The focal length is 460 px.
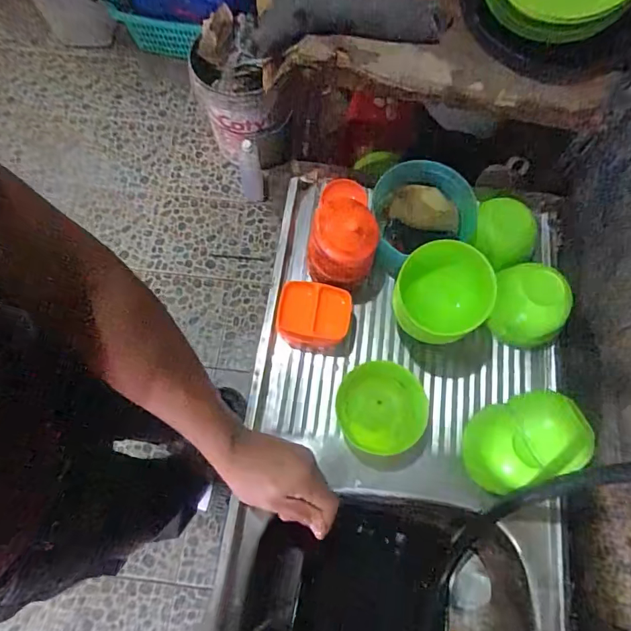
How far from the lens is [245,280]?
1.479 m

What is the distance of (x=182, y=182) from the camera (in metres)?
1.618

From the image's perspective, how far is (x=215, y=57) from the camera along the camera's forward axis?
4.740 ft

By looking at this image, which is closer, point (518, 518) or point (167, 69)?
point (518, 518)

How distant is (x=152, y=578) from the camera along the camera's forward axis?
3.968 ft

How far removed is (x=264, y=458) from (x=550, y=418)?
1.071 ft

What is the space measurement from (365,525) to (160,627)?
0.858m

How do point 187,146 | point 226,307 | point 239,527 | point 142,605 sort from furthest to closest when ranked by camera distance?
point 187,146
point 226,307
point 142,605
point 239,527

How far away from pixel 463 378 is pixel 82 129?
5.599ft

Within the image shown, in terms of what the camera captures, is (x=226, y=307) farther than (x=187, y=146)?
No

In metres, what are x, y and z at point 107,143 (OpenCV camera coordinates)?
(-0.765, -0.630, 1.683)

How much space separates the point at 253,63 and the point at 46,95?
0.940 meters

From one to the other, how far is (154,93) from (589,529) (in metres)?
1.892

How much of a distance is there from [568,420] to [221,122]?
1309mm

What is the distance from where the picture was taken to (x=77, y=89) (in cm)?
173.8

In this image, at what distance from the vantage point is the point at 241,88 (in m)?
1.328

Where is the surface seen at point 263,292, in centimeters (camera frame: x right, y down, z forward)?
(-16.7, -7.4, 147.4)

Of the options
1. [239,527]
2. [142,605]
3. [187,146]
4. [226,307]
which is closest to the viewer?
[239,527]

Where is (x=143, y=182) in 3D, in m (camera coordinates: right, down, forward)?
(-0.610, -0.471, 1.630)

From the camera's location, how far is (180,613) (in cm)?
118.1

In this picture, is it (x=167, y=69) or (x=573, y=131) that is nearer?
(x=573, y=131)

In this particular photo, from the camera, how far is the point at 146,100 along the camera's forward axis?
1716 mm

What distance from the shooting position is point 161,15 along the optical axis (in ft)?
5.295
